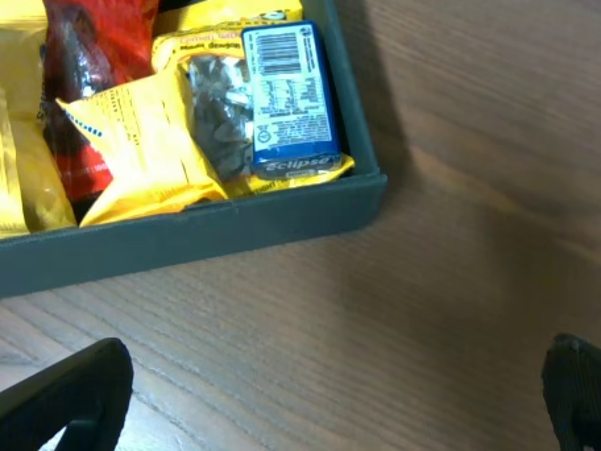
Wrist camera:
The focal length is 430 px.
Going by the photo, to move the white barcode packet near (x=294, y=136) to where the yellow packet near (x=131, y=119) is, would you go right or left? Answer: left
Considering the gripper fingers open to 20 mm, is the white barcode packet near (x=294, y=136) too wide to fit between them? Answer: yes
